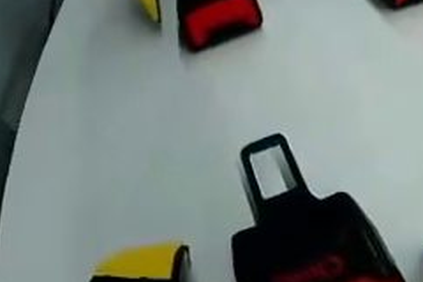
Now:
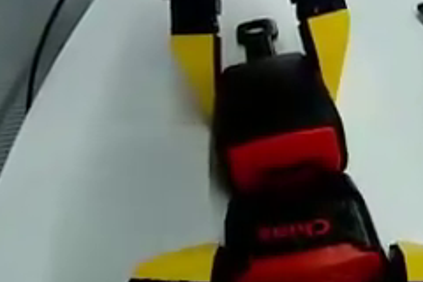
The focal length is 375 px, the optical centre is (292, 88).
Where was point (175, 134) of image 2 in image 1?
[152, 33]
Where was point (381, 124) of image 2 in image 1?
[291, 0]
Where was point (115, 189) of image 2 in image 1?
[114, 73]
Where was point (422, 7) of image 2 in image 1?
out of view
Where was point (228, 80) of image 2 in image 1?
out of view
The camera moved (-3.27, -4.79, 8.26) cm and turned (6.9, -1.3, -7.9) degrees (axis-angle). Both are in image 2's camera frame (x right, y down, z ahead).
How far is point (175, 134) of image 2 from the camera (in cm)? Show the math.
Same point in image 1: (152, 33)
Lens distortion: too large to triangulate
Estimated depth ~ 19.4 cm
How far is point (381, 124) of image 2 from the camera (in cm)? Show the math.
Same point in image 1: (291, 0)
Lens distortion: small
With the camera's turn undone = (291, 0) rotated by (-6.9, 1.3, 7.9) degrees = (308, 48)
Disparity in y = 48 - 124 = -76 px
Pixels from centre = 48 - 88 = -40 px
Depth = (focal length * move down - pixels from centre * move ahead) / disparity = (375 * (-4.79) - (-40) * 8.26) / (-76) = (-1796.25 - (-330.4)) / (-76) = -1465.85 / (-76) = 19.3 cm
